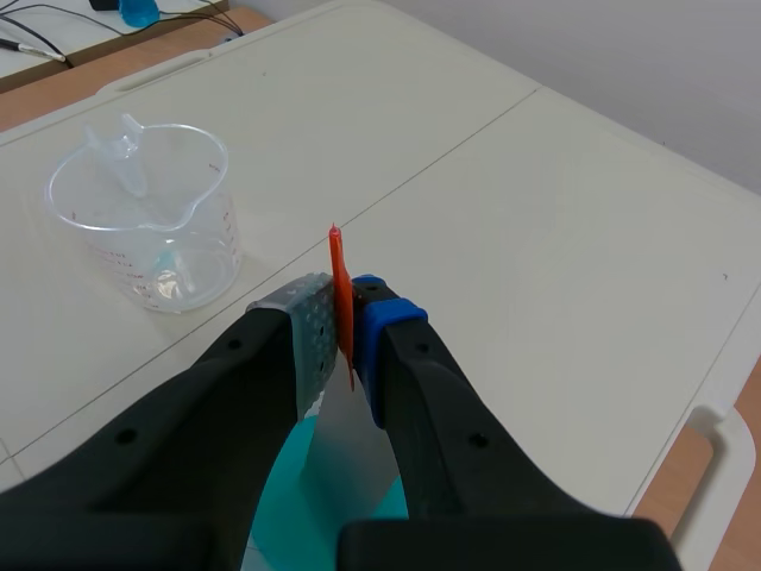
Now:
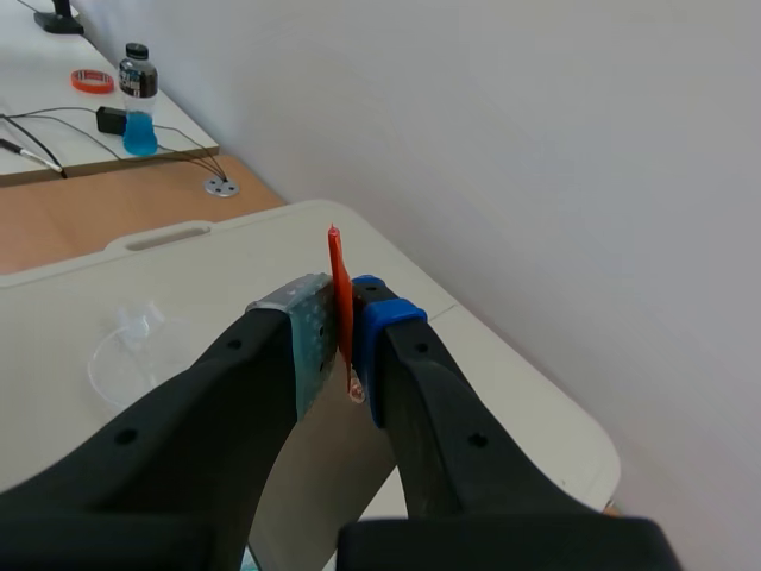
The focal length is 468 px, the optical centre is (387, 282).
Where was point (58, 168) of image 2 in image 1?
[61, 57]
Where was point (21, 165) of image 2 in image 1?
[22, 62]
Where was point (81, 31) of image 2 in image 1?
out of view
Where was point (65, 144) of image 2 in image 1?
[63, 31]
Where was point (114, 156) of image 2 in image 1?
[116, 33]
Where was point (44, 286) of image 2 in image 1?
[27, 143]
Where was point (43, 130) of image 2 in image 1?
[36, 20]
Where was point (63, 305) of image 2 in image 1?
[52, 160]
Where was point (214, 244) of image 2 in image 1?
[219, 69]
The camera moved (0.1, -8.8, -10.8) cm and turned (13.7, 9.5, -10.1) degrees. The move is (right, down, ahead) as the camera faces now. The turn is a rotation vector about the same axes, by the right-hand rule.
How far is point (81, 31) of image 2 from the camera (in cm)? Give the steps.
Match in image 1: out of view, so can't triangulate
Depth ≈ 134.8 cm
